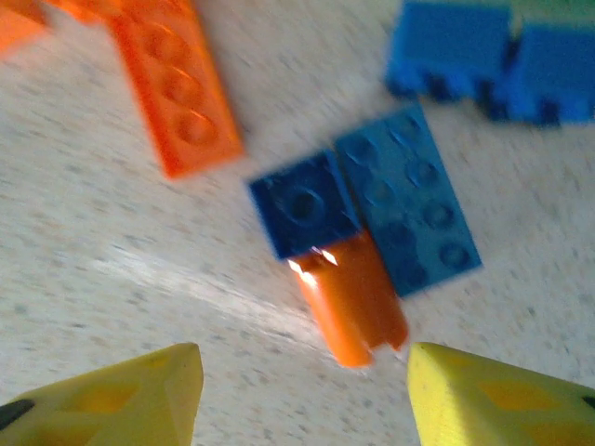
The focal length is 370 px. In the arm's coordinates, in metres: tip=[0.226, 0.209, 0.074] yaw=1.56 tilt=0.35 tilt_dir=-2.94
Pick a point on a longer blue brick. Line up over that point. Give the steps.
Longer blue brick: pixel (409, 214)
Where the gripper would land: (311, 311)
Offset right in the image ≈ 0.034 m
Offset up in the image ≈ 0.034 m
Image right, in the arm's axes = (cos(yaw), sin(yaw)) = (cos(1.56), sin(1.56)) = (0.011, 1.000)
Image up, in the arm's axes = (-sin(yaw), cos(yaw)) = (-1.000, 0.011)
Move = offset right · image right + offset up · image up = 0.034 · (0.011, 1.000) + 0.034 · (-1.000, 0.011) = (-0.034, 0.034) m
Goal = tip + move = (0.226, 0.209) + (-0.034, 0.034) = (0.192, 0.243) m
Length of the move = √((-0.034)² + 0.034²) = 0.048 m
Lined up already (within 0.02 m)? 0.048 ≥ 0.02, so no
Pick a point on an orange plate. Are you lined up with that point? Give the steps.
Orange plate: pixel (177, 88)
Where the gripper would land: (311, 311)
Offset right in the image ≈ -0.050 m
Offset up in the image ≈ 0.080 m
Image right, in the arm's axes = (cos(yaw), sin(yaw)) = (cos(1.56), sin(1.56)) = (0.011, 1.000)
Image up, in the arm's axes = (-sin(yaw), cos(yaw)) = (-1.000, 0.011)
Move = offset right · image right + offset up · image up = -0.050 · (0.011, 1.000) + 0.080 · (-1.000, 0.011) = (-0.081, -0.049) m
Goal = tip + move = (0.226, 0.209) + (-0.081, -0.049) = (0.145, 0.160) m
Length of the move = √((-0.081)² + (-0.049)²) = 0.095 m
Lined up (within 0.02 m)? 0.095 ≥ 0.02, so no
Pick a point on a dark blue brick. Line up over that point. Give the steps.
Dark blue brick: pixel (305, 212)
Where the gripper would land: (311, 311)
Offset right in the image ≈ -0.001 m
Offset up in the image ≈ 0.035 m
Image right, in the arm's axes = (cos(yaw), sin(yaw)) = (cos(1.56), sin(1.56)) = (0.011, 1.000)
Image up, in the arm's axes = (-sin(yaw), cos(yaw)) = (-1.000, 0.011)
Move = offset right · image right + offset up · image up = -0.001 · (0.011, 1.000) + 0.035 · (-1.000, 0.011) = (-0.035, -0.001) m
Goal = tip + move = (0.226, 0.209) + (-0.035, -0.001) = (0.191, 0.208) m
Length of the move = √((-0.035)² + (-0.001)²) = 0.035 m
Lined up already (within 0.02 m)? 0.035 ≥ 0.02, so no
